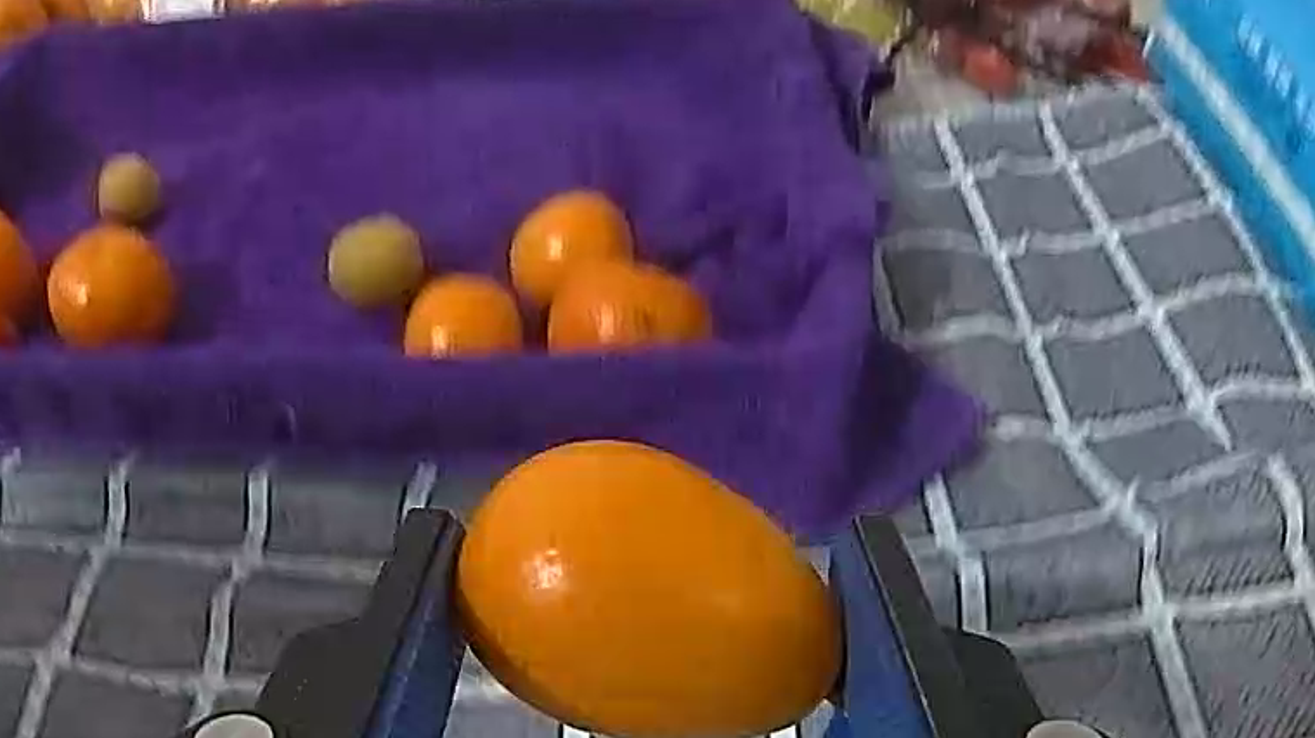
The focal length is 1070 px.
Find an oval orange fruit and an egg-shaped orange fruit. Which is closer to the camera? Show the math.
Oval orange fruit: at (633, 596), depth ≈ 9.9 cm
Egg-shaped orange fruit: at (576, 229), depth ≈ 29.2 cm
Compare the depths: 9.9 < 29.2
Closer: oval orange fruit
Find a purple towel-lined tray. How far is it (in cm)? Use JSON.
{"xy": [711, 113], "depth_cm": 38.0}
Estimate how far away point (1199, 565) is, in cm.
21.0
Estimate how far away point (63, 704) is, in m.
0.207
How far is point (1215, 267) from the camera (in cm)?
29.8
